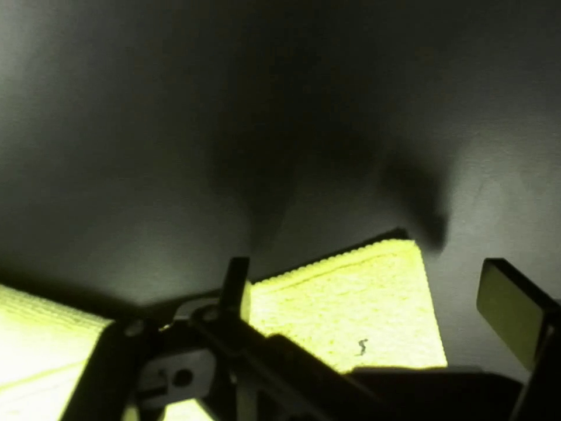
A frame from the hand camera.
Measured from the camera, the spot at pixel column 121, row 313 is 18.6 cm away.
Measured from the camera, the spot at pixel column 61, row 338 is 17.6 cm away.
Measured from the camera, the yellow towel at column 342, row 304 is 18.1 cm away.
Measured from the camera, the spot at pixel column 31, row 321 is 17.4 cm away.
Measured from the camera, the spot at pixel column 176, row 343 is 11.1 cm away.
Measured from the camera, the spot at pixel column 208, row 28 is 14.7 cm away.
